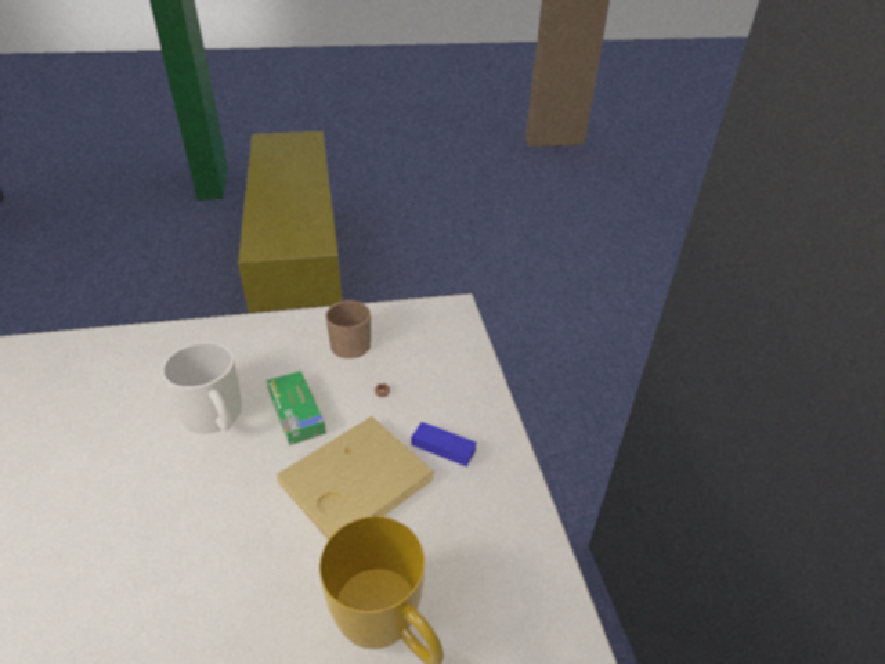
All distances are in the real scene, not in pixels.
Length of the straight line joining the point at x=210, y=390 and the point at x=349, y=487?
Around 174 mm
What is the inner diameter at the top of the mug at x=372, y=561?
Around 79 mm
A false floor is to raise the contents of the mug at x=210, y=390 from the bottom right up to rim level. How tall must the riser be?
Around 68 mm
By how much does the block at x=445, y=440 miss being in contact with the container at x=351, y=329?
Around 142 mm
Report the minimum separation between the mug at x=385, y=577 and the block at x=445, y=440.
Around 135 mm
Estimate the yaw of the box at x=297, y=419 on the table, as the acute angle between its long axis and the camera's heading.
Around 27 degrees
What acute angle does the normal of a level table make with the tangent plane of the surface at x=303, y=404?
Around 90 degrees
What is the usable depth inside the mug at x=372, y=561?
Around 69 mm
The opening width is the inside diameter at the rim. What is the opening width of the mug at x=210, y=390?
Around 67 mm
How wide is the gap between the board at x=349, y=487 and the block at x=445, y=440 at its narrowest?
Around 12 mm
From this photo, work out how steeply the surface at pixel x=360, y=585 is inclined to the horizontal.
Around 0 degrees
